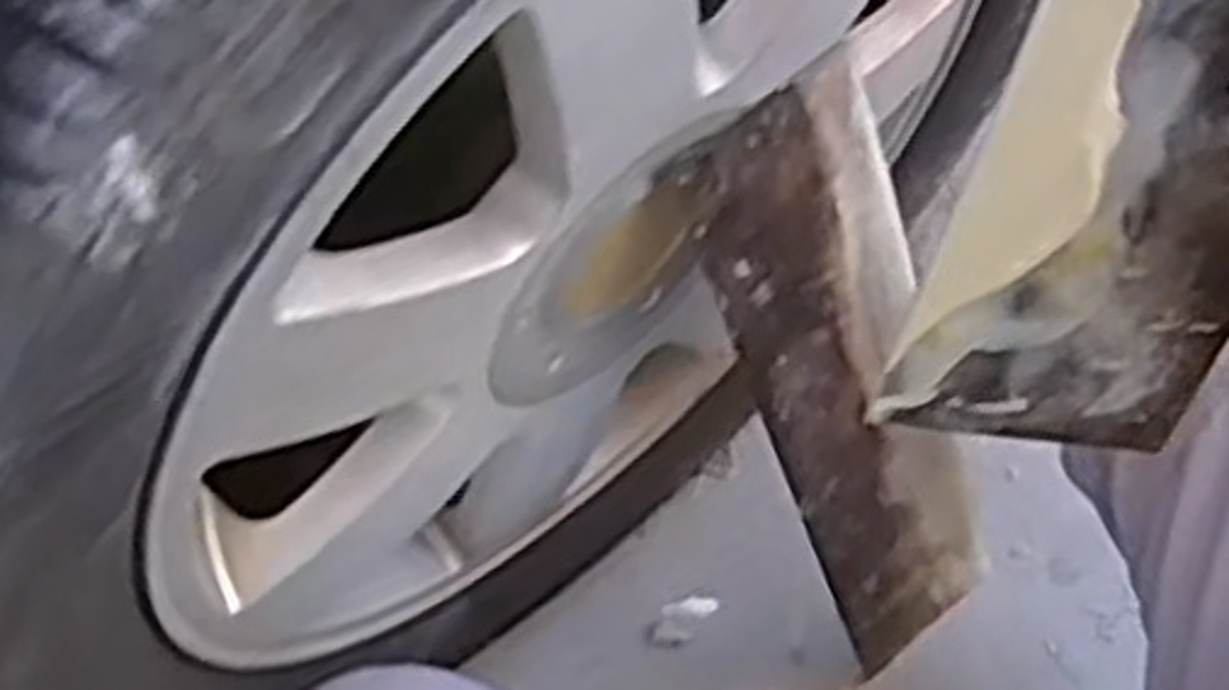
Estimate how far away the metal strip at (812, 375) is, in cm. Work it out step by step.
Opposite edges: (760, 101), (917, 640)
True size: about 24.7 cm
Size in the image = sqrt((917 - 760)^2 + (640 - 101)^2) = 561 px
Focal length: about 1580 px
Distance = focal length * true size / size in the image = 1580 * 24.7 / 561 = 69.6 cm
